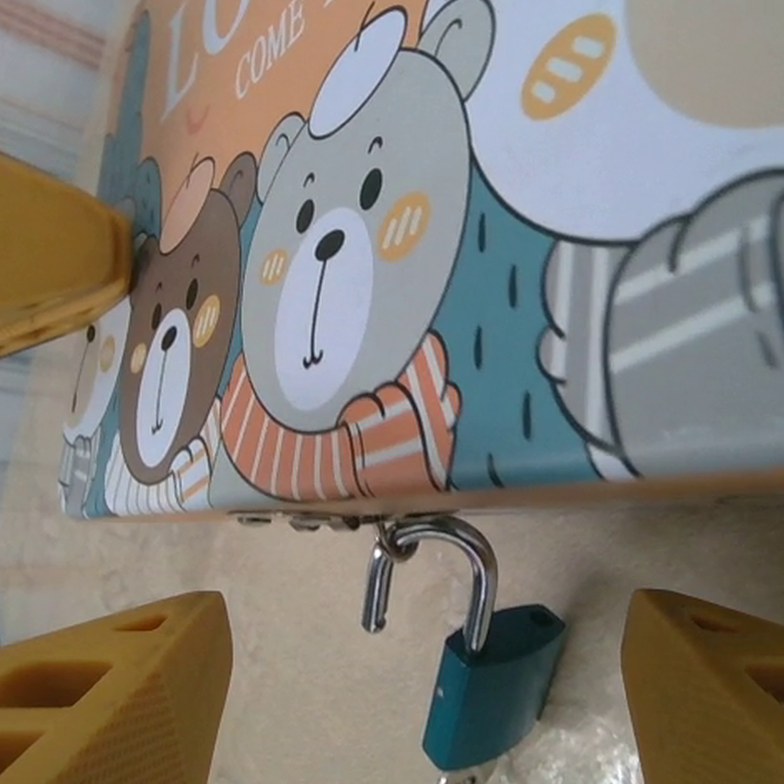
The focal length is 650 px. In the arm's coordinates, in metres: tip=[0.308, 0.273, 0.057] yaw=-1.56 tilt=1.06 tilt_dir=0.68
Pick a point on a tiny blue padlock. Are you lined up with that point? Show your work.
Tiny blue padlock: pixel (498, 663)
Spot straight below the gripper: (598, 622)
Offset right in the picture ≈ -0.007 m
Offset up in the picture ≈ -0.006 m
Picture right, in the arm's axes = (cos(yaw), sin(yaw)) = (cos(-1.56), sin(-1.56)) = (0.011, -1.000)
Picture up, in the arm's axes = (-sin(yaw), cos(yaw)) = (1.000, 0.011)
Move = offset right × picture right + offset up × picture up = -0.007 × (0.011, -1.000) + (-0.006) × (1.000, 0.011) = (-0.006, 0.007) m
Target = tip + move = (0.308, 0.273) + (-0.006, 0.007) = (0.302, 0.280) m
Distance to move = √((-0.006)² + 0.007²) = 0.009 m
Lined up (within 0.02 m)? 0.009 < 0.02, so yes
